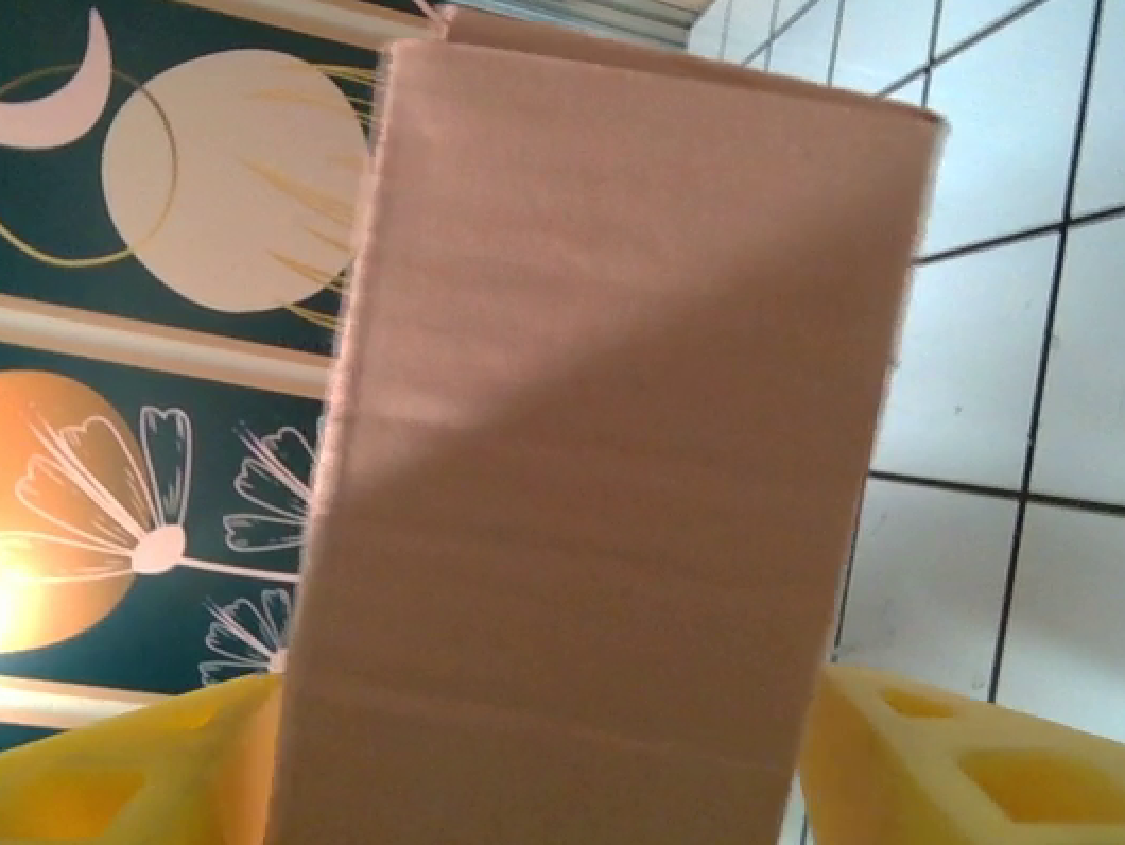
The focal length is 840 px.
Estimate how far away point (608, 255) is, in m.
0.070
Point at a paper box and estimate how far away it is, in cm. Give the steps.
Location: (629, 277)
Opposite edges: (321, 451), (848, 540)
Apparent size = √((848 − 321)² + (540 − 451)²) = 534 px
True size ≈ 4.6 cm
Distance from the camera = focal length × true size / apparent size = 840 × 4.6 / 534 = 7.2 cm
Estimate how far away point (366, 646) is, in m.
0.074
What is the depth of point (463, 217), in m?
0.071
